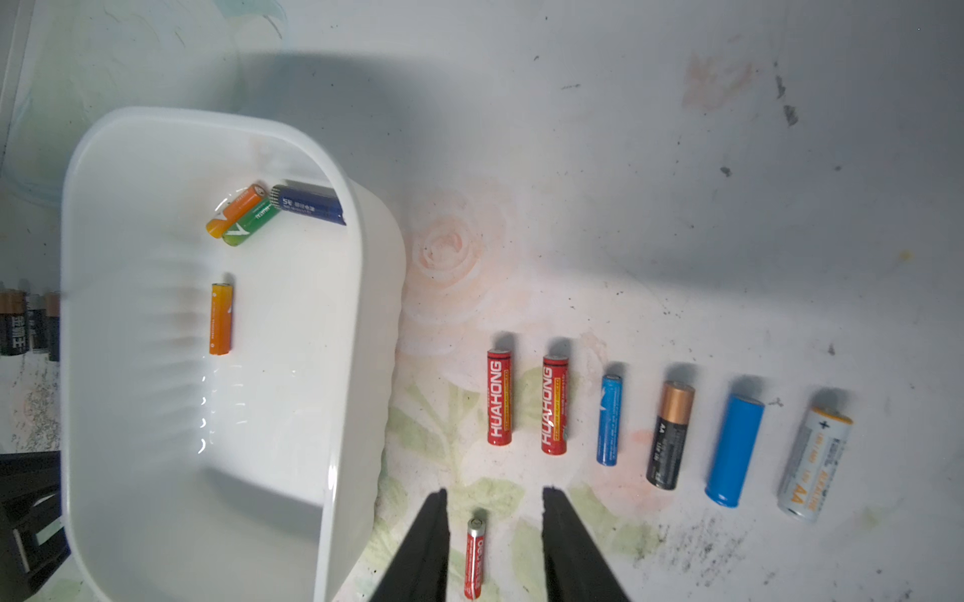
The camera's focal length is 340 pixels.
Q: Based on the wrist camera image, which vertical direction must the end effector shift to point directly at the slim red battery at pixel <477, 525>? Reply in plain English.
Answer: Looks like down.
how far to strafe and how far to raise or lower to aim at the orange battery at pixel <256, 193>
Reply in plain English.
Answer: Go 13.8 centimeters to the left and 5.5 centimeters up.
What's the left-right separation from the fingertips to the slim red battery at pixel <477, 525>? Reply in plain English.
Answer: Around 0.5 centimeters to the left.
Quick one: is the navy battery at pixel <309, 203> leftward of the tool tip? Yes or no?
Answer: Yes
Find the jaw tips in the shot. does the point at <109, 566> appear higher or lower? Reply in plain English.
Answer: The point at <109, 566> is lower in the shot.
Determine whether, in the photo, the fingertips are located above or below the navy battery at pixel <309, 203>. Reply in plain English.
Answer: The fingertips appear below the navy battery at pixel <309, 203> in the photo.
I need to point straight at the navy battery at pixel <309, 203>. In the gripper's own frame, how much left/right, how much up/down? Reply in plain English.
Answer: To line the gripper up with the navy battery at pixel <309, 203> in its own frame, it should move 10.1 centimeters to the left and 5.2 centimeters up.
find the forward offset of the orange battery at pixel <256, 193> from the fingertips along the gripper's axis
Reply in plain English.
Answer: 14.7 centimeters from the fingertips.
